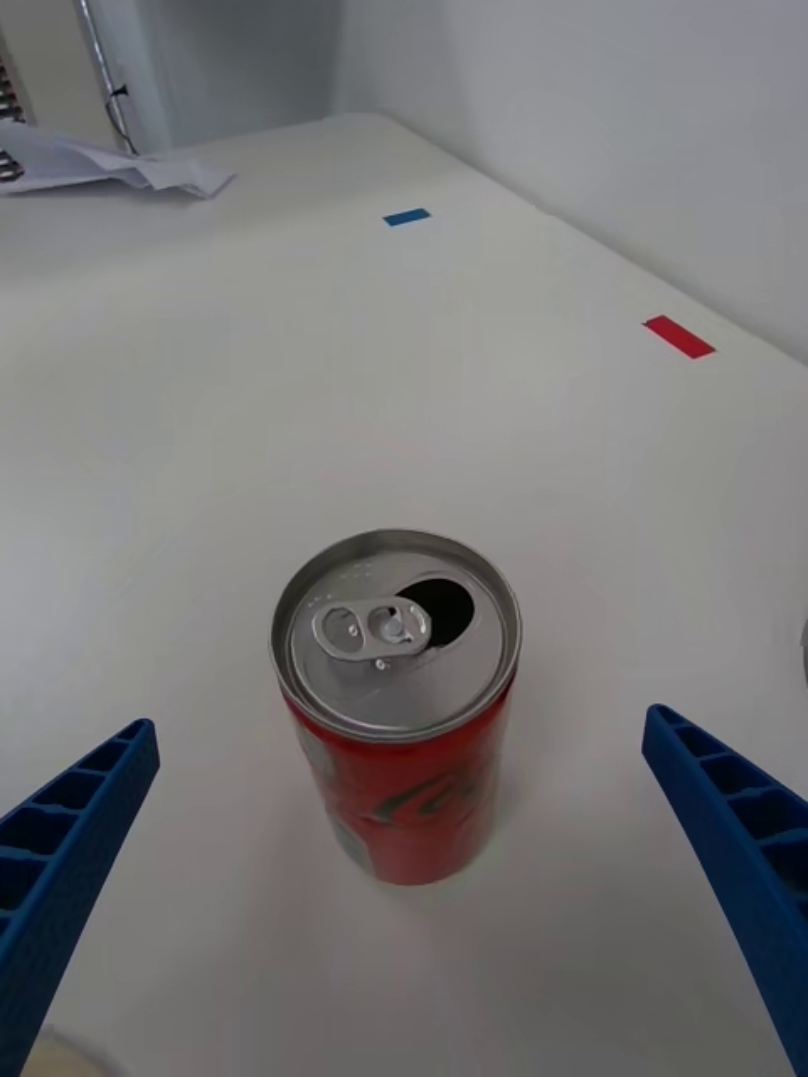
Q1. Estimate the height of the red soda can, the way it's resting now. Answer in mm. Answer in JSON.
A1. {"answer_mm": 107}

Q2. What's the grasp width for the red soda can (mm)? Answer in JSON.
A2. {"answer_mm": 47}

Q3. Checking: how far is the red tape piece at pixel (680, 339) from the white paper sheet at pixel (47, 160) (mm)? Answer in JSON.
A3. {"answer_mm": 546}

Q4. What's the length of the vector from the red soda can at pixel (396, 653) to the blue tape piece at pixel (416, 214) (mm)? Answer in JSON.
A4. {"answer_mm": 482}

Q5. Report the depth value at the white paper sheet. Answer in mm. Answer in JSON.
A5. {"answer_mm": 566}

